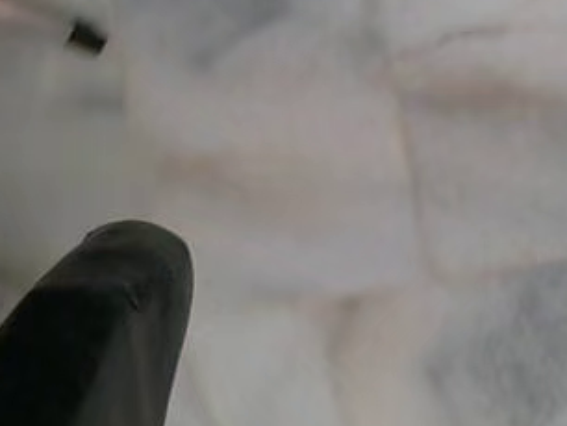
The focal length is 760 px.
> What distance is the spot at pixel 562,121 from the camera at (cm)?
58 centimetres.
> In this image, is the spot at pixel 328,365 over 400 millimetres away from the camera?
Yes.
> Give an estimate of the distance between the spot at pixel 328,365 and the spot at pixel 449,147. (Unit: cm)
23 centimetres.
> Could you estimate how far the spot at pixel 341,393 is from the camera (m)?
0.69 metres.
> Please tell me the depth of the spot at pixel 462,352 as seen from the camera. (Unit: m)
0.64 metres.
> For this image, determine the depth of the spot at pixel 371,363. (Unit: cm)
68 centimetres.
